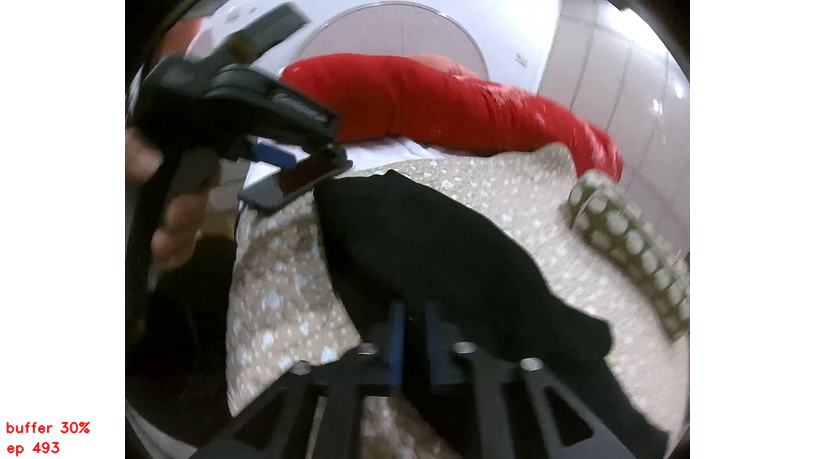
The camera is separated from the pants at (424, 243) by 15.9 cm.
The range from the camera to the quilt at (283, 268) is 15.1 cm.
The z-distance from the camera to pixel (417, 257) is 14.9 cm.
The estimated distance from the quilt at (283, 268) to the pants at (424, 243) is 11.2 cm.
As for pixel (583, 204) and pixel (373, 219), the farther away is pixel (583, 204).
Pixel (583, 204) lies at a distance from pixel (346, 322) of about 38.1 cm.
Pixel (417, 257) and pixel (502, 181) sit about 30.4 cm from each other.
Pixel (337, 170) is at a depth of 25.9 cm.
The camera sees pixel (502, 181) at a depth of 36.5 cm.
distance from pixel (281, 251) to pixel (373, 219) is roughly 8.3 cm
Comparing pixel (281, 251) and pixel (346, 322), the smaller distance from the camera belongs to pixel (346, 322).
